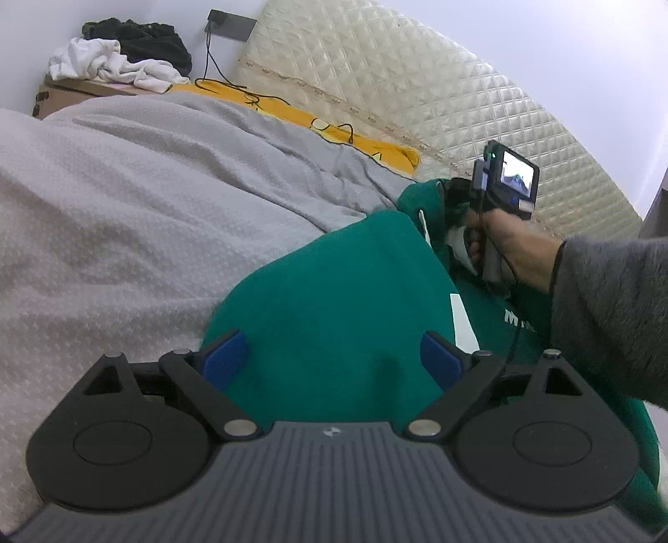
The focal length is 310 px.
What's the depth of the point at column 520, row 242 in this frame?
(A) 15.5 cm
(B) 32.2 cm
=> (B)
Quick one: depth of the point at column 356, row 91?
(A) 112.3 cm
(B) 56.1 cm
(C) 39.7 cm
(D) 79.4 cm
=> (D)
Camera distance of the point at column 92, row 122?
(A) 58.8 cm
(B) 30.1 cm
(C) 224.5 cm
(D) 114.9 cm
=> (B)
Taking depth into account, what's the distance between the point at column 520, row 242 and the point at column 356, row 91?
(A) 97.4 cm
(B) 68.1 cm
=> (B)
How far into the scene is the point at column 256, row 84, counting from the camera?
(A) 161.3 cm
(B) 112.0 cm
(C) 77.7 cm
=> (C)
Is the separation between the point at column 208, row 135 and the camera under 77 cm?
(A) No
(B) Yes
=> (B)
